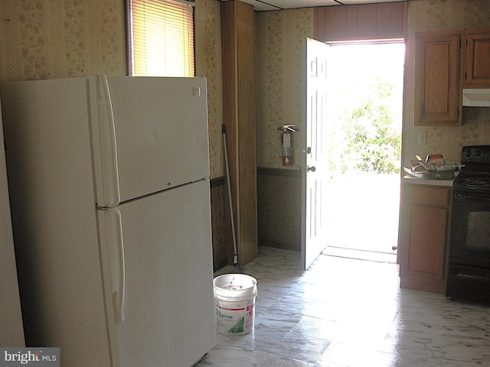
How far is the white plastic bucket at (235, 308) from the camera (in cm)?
326.0
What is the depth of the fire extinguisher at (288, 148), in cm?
480.9
